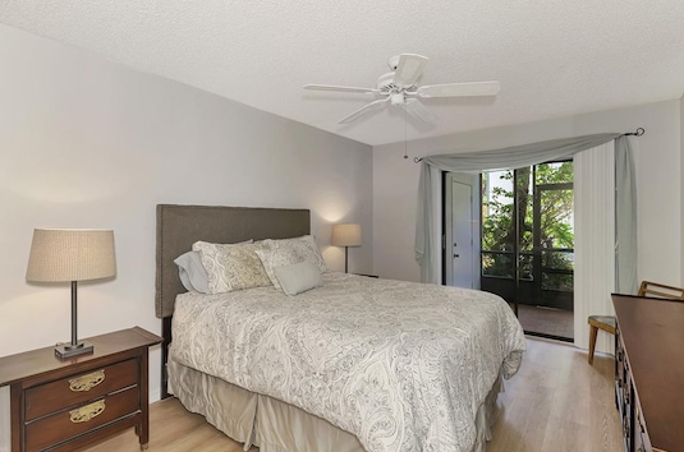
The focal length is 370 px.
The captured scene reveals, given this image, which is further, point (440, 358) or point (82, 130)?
point (82, 130)

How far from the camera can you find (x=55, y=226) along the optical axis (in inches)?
91.3

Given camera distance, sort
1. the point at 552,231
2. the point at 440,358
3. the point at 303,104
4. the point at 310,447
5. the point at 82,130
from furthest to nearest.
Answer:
the point at 552,231 → the point at 303,104 → the point at 82,130 → the point at 310,447 → the point at 440,358

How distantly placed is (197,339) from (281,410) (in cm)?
78

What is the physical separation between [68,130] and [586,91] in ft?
12.8

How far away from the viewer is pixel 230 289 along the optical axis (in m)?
2.73

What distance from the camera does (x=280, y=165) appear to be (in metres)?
3.87

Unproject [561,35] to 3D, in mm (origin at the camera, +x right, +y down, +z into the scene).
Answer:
(1299, -1131, 2167)

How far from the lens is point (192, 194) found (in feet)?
10.1

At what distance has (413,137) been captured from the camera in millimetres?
4741

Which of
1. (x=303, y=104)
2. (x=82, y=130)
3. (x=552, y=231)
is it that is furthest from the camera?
(x=552, y=231)

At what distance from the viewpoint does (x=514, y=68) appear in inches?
104

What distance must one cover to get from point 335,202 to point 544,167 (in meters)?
2.45

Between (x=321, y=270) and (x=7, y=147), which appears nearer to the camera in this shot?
(x=7, y=147)

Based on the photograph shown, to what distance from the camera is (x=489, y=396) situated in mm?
2354

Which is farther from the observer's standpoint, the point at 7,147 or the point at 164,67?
the point at 164,67

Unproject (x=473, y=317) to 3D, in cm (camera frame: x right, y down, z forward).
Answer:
(76, 53, 215)

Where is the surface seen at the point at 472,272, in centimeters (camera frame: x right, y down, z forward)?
(174, 62, 496)

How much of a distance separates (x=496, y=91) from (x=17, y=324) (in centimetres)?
313

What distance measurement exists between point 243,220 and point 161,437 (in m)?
1.74

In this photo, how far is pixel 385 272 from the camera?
5228mm

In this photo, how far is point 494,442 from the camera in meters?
2.26

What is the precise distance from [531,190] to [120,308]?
4.27 metres
